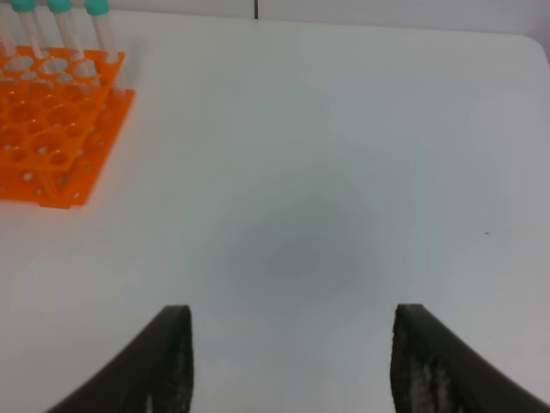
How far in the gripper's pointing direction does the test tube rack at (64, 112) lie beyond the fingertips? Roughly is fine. 37 centimeters.
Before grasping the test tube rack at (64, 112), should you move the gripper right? Nope.
